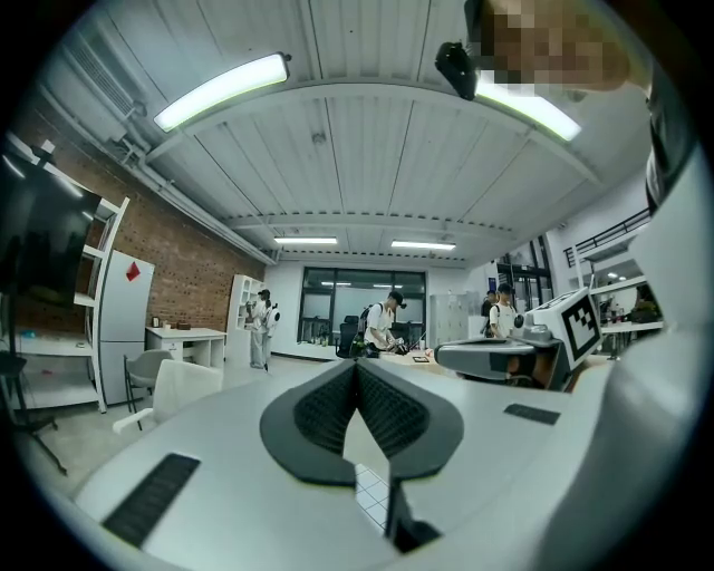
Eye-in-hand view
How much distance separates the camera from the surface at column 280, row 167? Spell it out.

One hundred sixty-nine centimetres

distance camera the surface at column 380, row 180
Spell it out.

One hundred eighty-nine centimetres

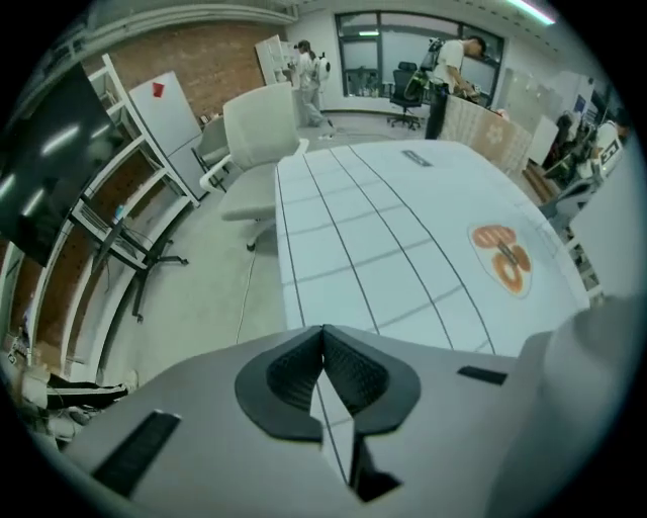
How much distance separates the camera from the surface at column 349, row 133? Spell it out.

Two hundred eight centimetres

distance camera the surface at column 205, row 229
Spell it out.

One hundred thirty centimetres

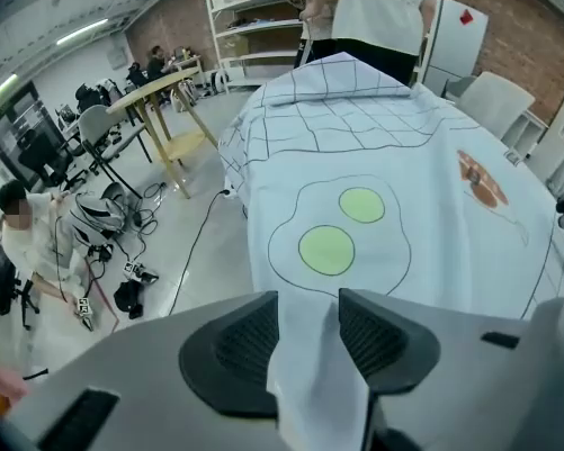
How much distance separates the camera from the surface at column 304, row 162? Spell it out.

Eighteen centimetres

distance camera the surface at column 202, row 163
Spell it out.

One hundred thirty-three centimetres

